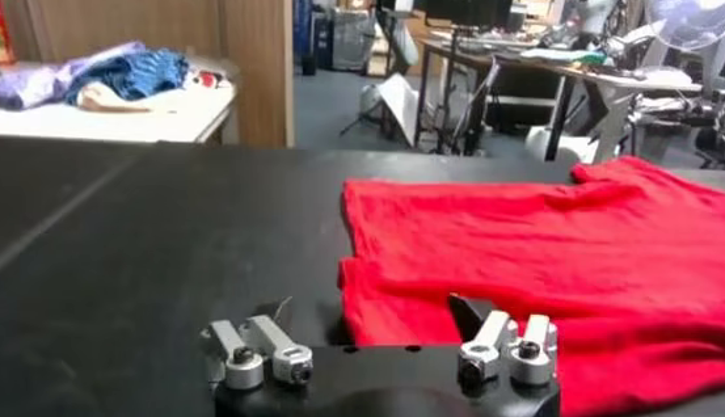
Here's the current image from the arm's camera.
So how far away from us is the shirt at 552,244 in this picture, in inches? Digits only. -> 16.3
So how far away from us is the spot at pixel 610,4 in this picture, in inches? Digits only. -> 98.2
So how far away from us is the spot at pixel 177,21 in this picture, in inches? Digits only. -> 48.9
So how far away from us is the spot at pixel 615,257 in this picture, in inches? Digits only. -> 15.8
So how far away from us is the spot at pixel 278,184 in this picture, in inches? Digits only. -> 19.3
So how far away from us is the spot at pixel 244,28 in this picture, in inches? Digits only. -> 43.7
